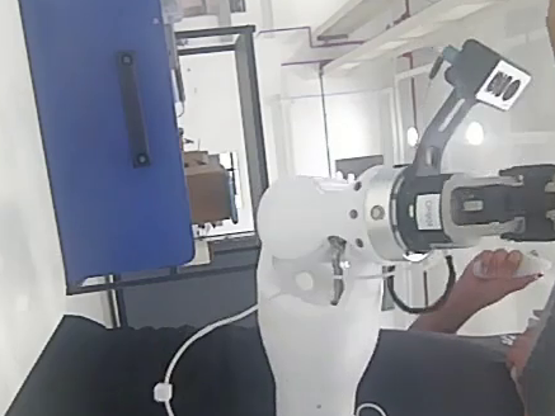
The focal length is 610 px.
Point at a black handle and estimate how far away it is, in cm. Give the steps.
Location: (125, 56)
Edge pixels: (124, 51), (142, 167)
Apparent size = sqrt((142 - 124)**2 + (167 - 51)**2) = 117 px
Real size ~ 13.6 cm
Depth = focal length * real size / apparent size = 610 * 13.6 / 117 = 70.9 cm
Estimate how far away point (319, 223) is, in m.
0.50
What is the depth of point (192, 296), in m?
2.03
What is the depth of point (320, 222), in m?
0.50
